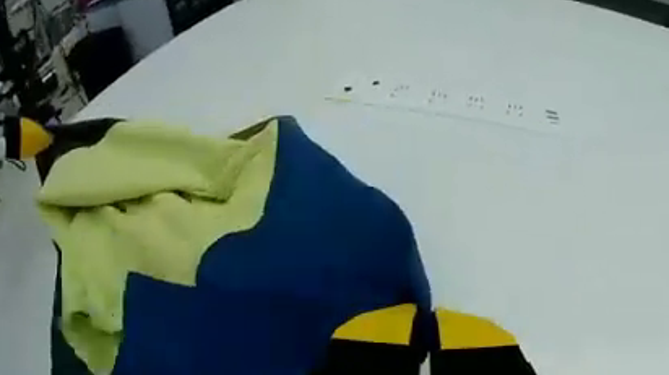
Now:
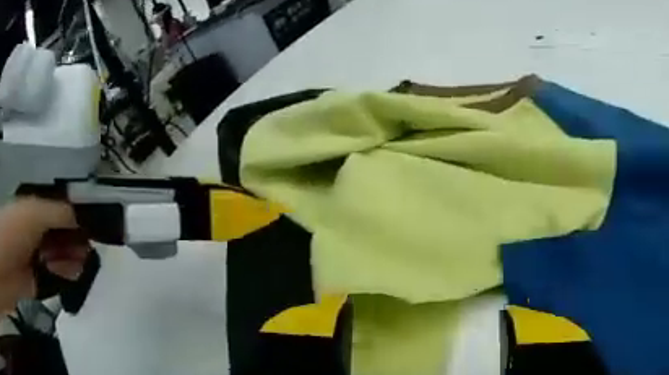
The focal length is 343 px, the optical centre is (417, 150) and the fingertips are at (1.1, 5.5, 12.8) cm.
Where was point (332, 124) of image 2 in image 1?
[91, 174]
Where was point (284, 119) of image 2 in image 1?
[71, 159]
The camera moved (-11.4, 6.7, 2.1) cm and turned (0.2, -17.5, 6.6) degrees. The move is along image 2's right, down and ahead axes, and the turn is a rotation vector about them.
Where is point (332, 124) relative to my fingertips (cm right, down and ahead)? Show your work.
In image 1: (91, 174)
Lens distortion: too large to triangulate
Estimated depth ~ 23.1 cm
Right of the camera ~ -5.9 cm
Down from the camera ~ -1.8 cm
From the fingertips = (right, down, depth) - fingertips = (-5.9, -1.8, 23.1) - (1.1, 5.5, 12.8) = (-7.0, -7.3, 10.3) cm
Is that point where the fingertips would close? no
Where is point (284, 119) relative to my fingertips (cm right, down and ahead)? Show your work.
In image 1: (71, 159)
Lens distortion: too large to triangulate
Estimated depth ~ 24.3 cm
Right of the camera ~ -9.9 cm
Down from the camera ~ -2.3 cm
From the fingertips = (right, down, depth) - fingertips = (-9.9, -2.3, 24.3) - (1.1, 5.5, 12.8) = (-11.0, -7.8, 11.5) cm
Is that point where the fingertips would close? no
